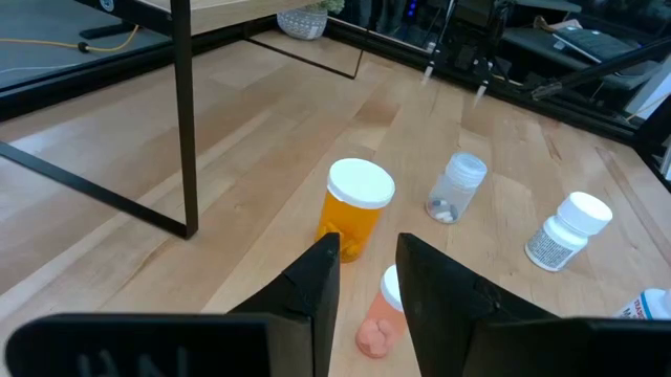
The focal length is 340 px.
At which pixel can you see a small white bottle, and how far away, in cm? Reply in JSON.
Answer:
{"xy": [566, 229], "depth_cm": 28.2}

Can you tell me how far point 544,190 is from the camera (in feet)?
1.38

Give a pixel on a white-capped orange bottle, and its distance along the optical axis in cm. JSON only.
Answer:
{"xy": [353, 205], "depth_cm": 21.7}

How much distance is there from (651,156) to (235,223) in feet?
2.36

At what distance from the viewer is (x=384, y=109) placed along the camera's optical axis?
0.49 meters

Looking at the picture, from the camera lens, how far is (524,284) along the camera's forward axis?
0.938 ft

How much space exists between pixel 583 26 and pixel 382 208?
4.354 ft

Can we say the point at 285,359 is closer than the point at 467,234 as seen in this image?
Yes

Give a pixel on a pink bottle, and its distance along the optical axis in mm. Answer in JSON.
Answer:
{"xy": [380, 318], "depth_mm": 187}

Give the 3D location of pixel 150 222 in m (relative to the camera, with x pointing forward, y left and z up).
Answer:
(0.243, 0.136, -0.022)

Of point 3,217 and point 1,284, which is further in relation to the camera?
point 3,217

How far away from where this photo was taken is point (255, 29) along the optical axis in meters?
0.61

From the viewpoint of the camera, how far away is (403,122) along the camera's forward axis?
475 millimetres

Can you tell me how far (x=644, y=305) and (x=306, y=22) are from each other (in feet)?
2.02

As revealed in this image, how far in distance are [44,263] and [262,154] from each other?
190mm

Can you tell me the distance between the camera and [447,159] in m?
0.42

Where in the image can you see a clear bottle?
(453,189)

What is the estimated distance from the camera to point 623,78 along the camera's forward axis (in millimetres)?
793

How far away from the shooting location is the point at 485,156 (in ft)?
1.49

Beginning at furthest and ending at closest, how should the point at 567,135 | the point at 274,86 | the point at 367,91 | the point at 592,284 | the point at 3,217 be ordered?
the point at 567,135 > the point at 367,91 > the point at 274,86 > the point at 592,284 > the point at 3,217

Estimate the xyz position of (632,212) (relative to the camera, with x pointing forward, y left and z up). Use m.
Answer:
(0.430, -0.378, -0.025)
